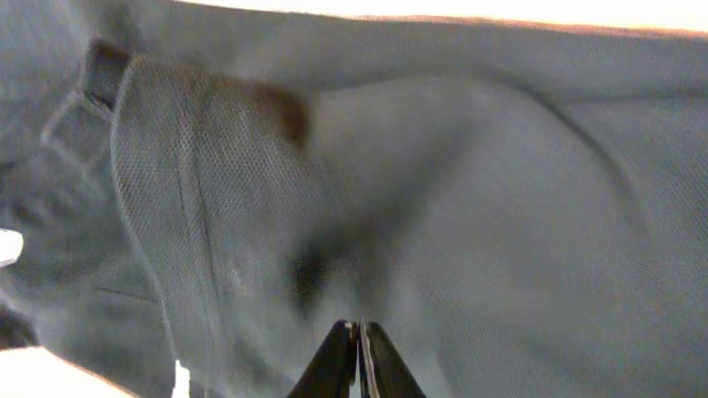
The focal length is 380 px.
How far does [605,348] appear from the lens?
0.122 m

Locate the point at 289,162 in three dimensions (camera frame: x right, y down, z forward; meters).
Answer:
(-0.024, -0.013, 0.137)

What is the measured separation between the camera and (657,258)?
0.365 ft

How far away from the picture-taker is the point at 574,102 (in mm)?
113

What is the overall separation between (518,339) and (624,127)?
7.8 cm

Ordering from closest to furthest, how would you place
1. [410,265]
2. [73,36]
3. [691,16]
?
[691,16]
[410,265]
[73,36]

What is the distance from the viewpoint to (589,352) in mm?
124

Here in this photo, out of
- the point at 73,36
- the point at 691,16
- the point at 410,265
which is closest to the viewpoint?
the point at 691,16

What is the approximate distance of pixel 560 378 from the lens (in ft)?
0.428

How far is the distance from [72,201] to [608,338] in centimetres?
23.2

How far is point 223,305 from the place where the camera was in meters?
0.158

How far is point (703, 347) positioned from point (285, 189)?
0.142 m

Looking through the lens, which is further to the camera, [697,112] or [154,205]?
[154,205]

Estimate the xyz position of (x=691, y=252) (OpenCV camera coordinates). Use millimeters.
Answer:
(98, 15, 107)

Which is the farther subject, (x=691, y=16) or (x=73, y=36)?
(x=73, y=36)

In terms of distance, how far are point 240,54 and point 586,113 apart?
0.124 m

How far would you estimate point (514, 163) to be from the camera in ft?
0.396

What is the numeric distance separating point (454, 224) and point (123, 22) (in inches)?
6.51

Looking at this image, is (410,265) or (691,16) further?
(410,265)

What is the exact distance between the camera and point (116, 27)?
166mm

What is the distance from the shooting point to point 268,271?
151 millimetres

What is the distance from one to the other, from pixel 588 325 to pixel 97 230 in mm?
213

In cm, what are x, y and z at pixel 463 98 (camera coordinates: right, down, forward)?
(3.6, -3.3, 12.1)
